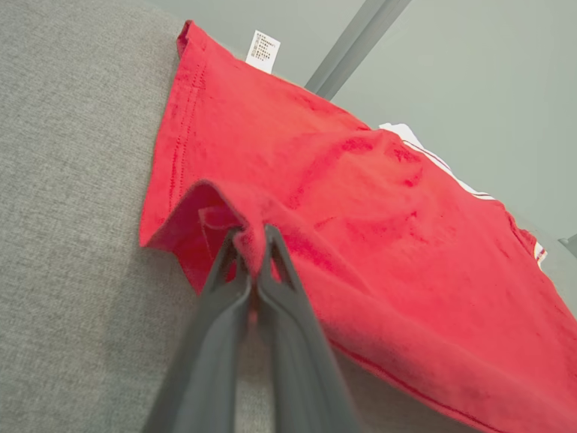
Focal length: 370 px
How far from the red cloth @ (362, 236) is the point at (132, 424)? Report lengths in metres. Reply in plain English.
The distance from the point at (132, 424) to the red cloth @ (362, 236) is 0.159 m.

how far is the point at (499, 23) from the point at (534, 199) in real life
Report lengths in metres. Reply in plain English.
Measured in 3D, the distance from the point at (534, 199) to the point at (499, 23) is 0.543 m.

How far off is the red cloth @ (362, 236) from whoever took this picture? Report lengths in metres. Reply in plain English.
From the viewpoint of this photo, the red cloth @ (362, 236) is 0.228 m away.

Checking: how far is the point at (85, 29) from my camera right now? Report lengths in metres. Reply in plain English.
The distance between the lens and the point at (85, 29) is 0.220 m.

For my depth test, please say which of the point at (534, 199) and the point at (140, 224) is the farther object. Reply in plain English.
For the point at (534, 199) versus the point at (140, 224), the deeper object is the point at (534, 199).

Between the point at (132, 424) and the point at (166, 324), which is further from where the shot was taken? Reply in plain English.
Of the point at (166, 324) and the point at (132, 424), the camera is farther from the point at (166, 324).

